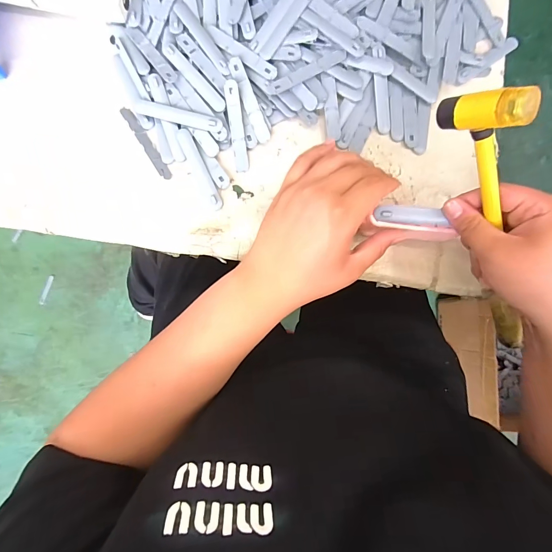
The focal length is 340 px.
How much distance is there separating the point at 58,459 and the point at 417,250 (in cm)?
39.1

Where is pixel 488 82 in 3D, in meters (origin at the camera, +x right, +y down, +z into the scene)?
(0.246, -0.223, 0.387)

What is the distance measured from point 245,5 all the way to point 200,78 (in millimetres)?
95

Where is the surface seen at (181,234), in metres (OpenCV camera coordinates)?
(-0.102, -0.045, 0.360)

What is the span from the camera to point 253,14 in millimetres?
373

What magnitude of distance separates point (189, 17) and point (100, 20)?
0.329ft

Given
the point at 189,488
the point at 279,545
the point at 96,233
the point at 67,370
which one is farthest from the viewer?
the point at 67,370

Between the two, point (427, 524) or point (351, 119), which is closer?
point (427, 524)

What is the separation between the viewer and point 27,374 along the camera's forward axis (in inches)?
39.89

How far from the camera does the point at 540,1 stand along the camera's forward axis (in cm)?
40.4

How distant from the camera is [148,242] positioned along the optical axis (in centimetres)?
35.9

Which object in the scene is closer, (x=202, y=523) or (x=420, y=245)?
(x=202, y=523)

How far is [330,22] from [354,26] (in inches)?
1.06

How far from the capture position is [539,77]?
390 mm

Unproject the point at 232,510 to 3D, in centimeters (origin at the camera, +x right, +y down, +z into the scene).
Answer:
(-2.7, 14.4, 20.6)

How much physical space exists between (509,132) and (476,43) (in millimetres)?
109

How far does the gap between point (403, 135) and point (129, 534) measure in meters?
0.423

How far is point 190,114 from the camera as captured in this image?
1.181 feet

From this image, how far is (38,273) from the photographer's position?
1.047 m

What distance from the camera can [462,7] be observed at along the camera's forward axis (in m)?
0.383

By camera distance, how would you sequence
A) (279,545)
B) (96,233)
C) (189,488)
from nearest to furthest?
(279,545) < (189,488) < (96,233)

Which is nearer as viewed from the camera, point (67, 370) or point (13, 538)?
point (13, 538)

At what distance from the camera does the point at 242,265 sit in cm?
29.2
